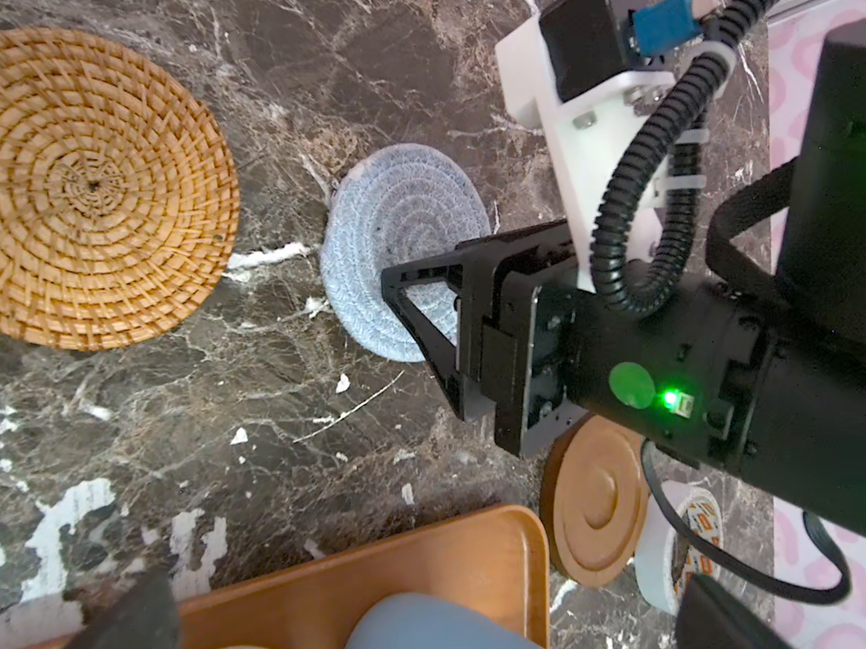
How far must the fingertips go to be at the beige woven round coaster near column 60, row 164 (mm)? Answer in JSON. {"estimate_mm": 184}
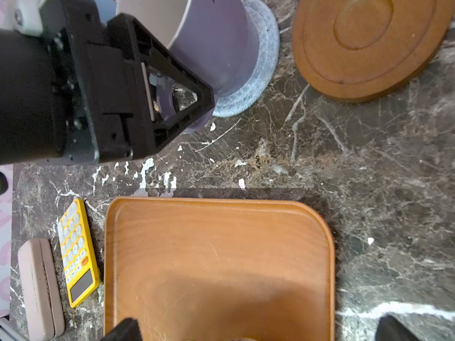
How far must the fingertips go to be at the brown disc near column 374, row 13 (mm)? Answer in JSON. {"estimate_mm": 207}
